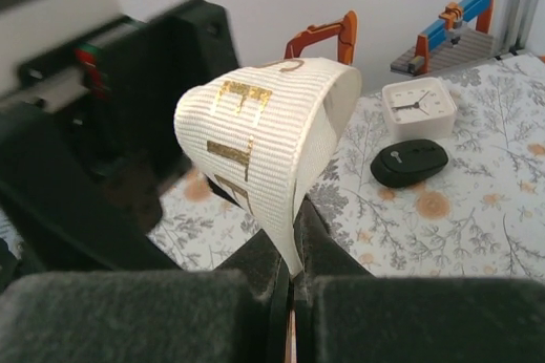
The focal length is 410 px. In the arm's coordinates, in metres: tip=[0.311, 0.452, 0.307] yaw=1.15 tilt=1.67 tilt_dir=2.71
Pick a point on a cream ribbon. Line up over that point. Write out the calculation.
Cream ribbon: at (261, 128)
Where the gripper would land: below the picture
Offset right in the picture ≈ 0.002 m
Offset up in the picture ≈ -0.023 m, ignoring height (the point only appears above the landing spot because of the viewpoint)
Picture right, in the arm's axes = (cos(yaw), sin(yaw)) = (cos(1.15), sin(1.15)) = (0.408, 0.913)
Picture up, in the arm's axes = (-sin(yaw), cos(yaw)) = (-0.913, 0.408)
Move = offset right · picture right + offset up · picture up = 0.002 · (0.408, 0.913) + (-0.023) · (-0.913, 0.408) = (0.022, -0.008) m
Goal = tip + move = (0.311, 0.452) + (0.022, -0.008) = (0.333, 0.444) m
Distance to move = √(0.022² + (-0.008)²) = 0.023 m
Lined up before the move (within 0.02 m)? 0.023 ≥ 0.02, so no
